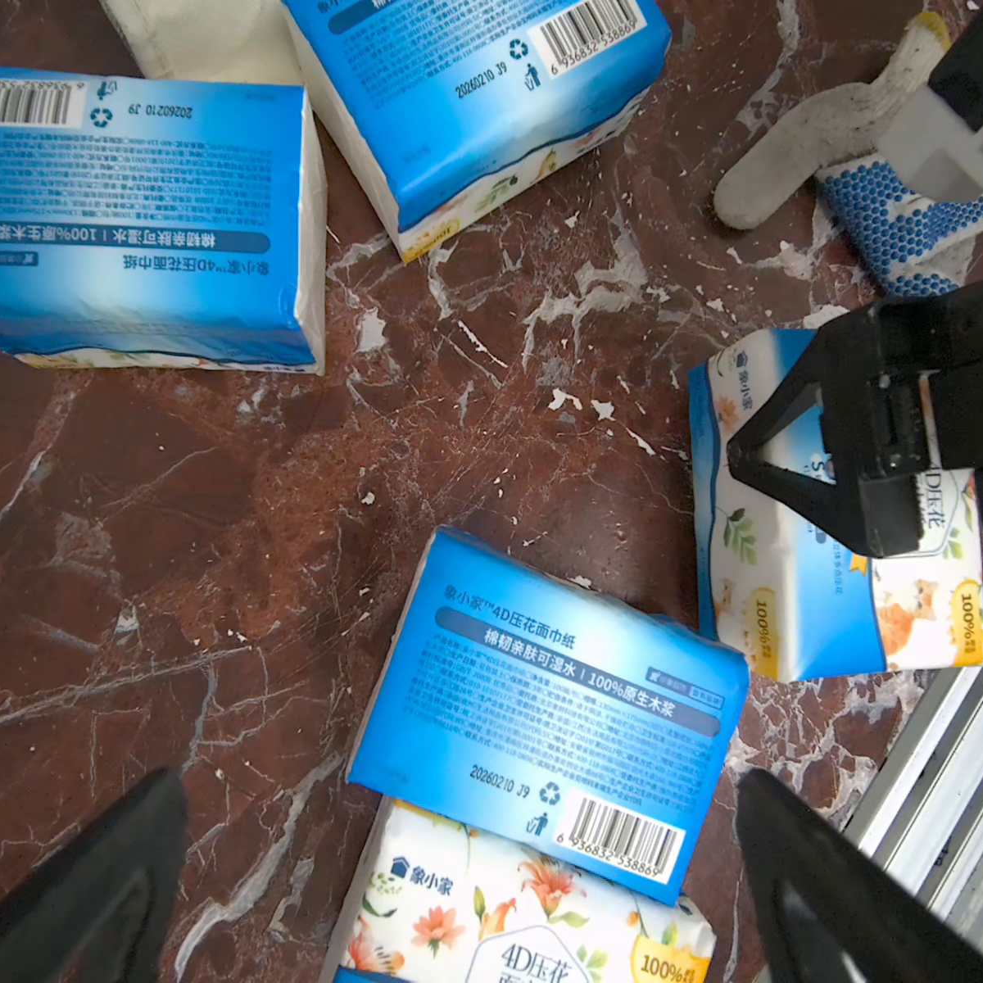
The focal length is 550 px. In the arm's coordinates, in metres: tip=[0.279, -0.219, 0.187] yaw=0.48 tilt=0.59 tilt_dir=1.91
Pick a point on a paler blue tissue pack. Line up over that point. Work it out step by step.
Paler blue tissue pack: pixel (129, 202)
Spot straight below the gripper: (442, 673)
Offset right in the image ~ -0.111 m
Offset up in the image ~ 0.158 m
Image right, in the arm's axes = (cos(yaw), sin(yaw)) = (cos(0.48), sin(0.48)) = (0.887, 0.462)
Image up, in the arm's axes = (-sin(yaw), cos(yaw)) = (-0.462, 0.887)
Move = offset right * image right + offset up * image up = -0.111 * (0.887, 0.462) + 0.158 * (-0.462, 0.887) = (-0.171, 0.089) m
New position = tip + move = (0.279, -0.219) + (-0.171, 0.089) = (0.108, -0.130) m
Distance to move = sqrt((-0.171)**2 + 0.089**2) = 0.193 m
Lined up to begin with (within 0.02 m)? 0.193 >= 0.02, so no
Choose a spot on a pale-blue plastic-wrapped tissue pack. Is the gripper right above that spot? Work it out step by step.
Pale-blue plastic-wrapped tissue pack: pixel (467, 93)
Spot straight below the gripper: (442, 673)
Offset right in the image ~ 0.011 m
Offset up in the image ~ 0.206 m
Image right, in the arm's axes = (cos(yaw), sin(yaw)) = (cos(0.48), sin(0.48)) = (0.887, 0.462)
Image up, in the arm's axes = (-sin(yaw), cos(yaw)) = (-0.462, 0.887)
Move = offset right * image right + offset up * image up = 0.011 * (0.887, 0.462) + 0.206 * (-0.462, 0.887) = (-0.085, 0.188) m
New position = tip + move = (0.279, -0.219) + (-0.085, 0.188) = (0.194, -0.031) m
Distance to move = sqrt((-0.085)**2 + 0.188**2) = 0.206 m
Lined up (within 0.02 m)? 0.206 >= 0.02, so no
